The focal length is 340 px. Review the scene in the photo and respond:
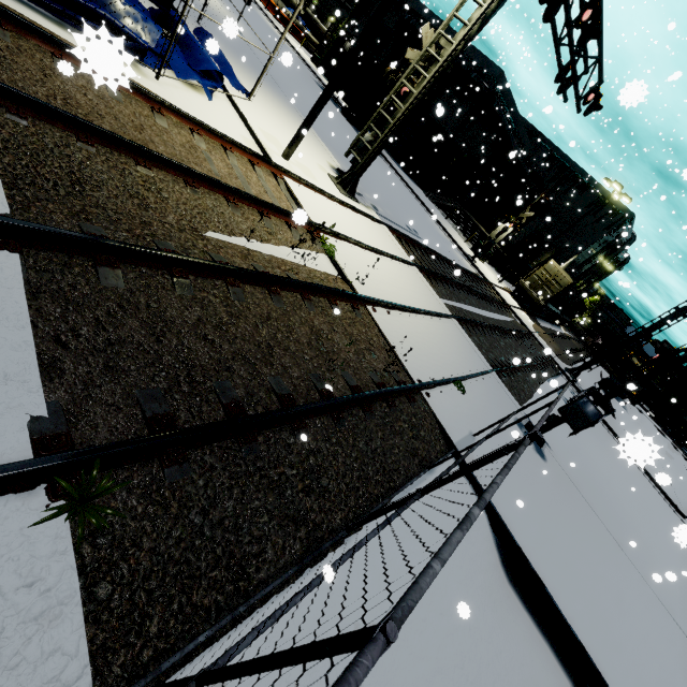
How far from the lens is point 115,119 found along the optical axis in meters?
5.17

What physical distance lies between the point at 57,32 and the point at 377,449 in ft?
28.4

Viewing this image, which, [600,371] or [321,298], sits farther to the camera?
[600,371]

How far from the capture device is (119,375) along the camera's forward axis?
112 inches

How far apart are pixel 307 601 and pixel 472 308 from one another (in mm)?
15184

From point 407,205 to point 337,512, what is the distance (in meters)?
22.5

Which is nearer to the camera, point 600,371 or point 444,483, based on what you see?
point 444,483

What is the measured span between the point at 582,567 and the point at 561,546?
582 mm

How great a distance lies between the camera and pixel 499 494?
19.6ft

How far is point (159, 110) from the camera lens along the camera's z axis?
243 inches

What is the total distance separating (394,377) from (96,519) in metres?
4.69

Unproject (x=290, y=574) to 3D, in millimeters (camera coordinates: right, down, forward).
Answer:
(-438, 1907, 2832)

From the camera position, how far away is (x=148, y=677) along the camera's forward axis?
6.40ft

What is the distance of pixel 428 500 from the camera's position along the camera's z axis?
480cm

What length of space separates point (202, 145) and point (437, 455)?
23.8ft

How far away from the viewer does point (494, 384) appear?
986 centimetres

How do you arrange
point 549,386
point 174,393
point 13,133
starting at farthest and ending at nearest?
point 549,386 → point 13,133 → point 174,393

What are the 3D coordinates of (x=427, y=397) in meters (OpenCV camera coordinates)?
(1.57, 1.01, 6.41)

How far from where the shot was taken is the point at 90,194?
4000mm

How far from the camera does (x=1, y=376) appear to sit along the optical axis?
7.52 ft

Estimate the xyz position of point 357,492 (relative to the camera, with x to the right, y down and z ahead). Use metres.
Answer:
(0.17, 1.70, 3.92)

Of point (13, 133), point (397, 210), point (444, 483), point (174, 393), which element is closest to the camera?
point (444, 483)

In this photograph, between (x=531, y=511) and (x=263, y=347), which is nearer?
(x=263, y=347)
